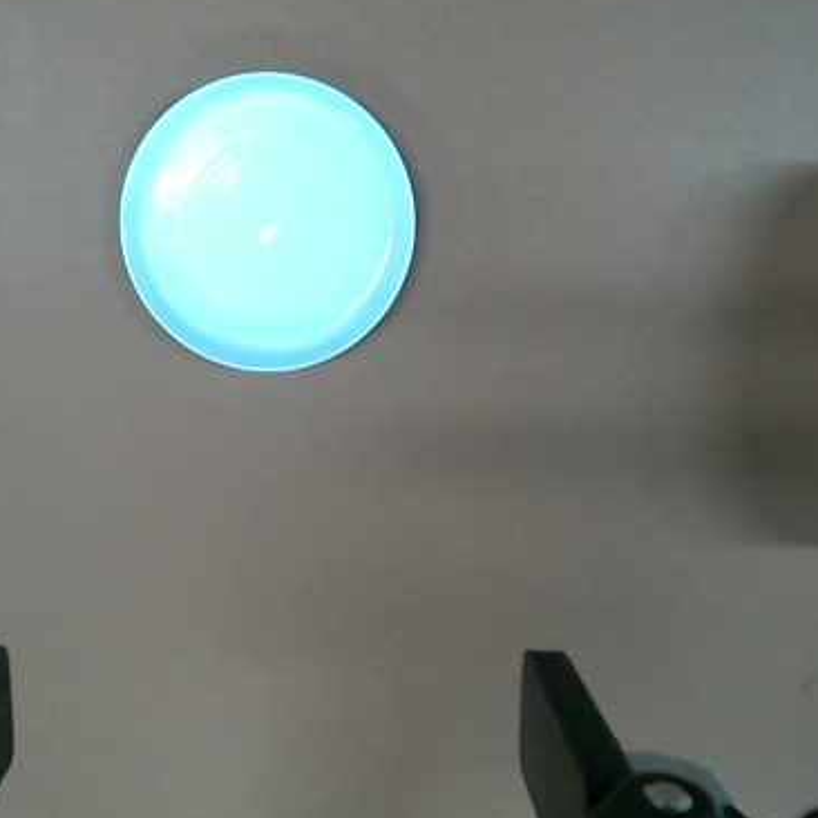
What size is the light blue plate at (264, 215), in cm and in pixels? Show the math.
Actual size ≈ 18.4 cm
Opposite edges: (268, 74), (268, 369)
Size in pixels = 369 − 74 = 295 px
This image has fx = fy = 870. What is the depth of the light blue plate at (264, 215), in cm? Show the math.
Distance from the camera = focal length × actual size / size in pixels = 870 × 18.4 / 295 = 54.3 cm
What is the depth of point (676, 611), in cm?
60.2
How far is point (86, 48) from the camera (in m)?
0.54
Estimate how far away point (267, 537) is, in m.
0.59
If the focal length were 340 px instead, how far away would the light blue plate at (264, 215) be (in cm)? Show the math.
Distance from the camera = focal length × actual size / size in pixels = 340 × 18.4 / 295 = 21.2 cm
